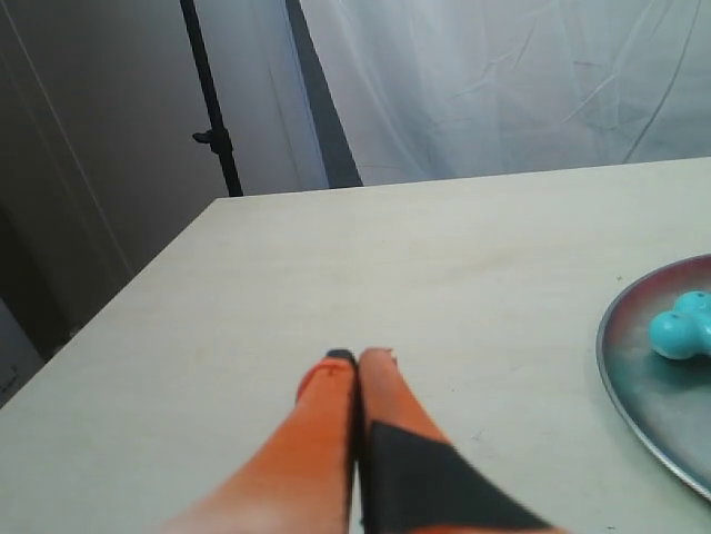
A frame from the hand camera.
Query: Estimate the extra distance from the camera to the surface at x=149, y=138 compared with the surface at x=427, y=134. [centimeters] Roughly is fine.
Result: 32 cm.
Query: Who's closer to the camera, the surface at x=63, y=194 or the surface at x=317, y=37?
Result: The surface at x=317, y=37.
Query: Report the depth value at the surface at x=501, y=196. [centimeters] Roughly is fine.
Result: 63 cm.
Query: Quick one: the surface at x=43, y=414 nearer the lens than the surface at x=182, y=309? Answer yes or no.
Result: Yes.
Query: How far apart, point to point, are the surface at x=43, y=414 and the surface at x=501, y=196? [centimeters] Roughly is fine.
Result: 50 cm.
Query: The surface at x=182, y=309 from the surface at x=149, y=138, distance? [centimeters] Roughly is fine.
Result: 75 cm.
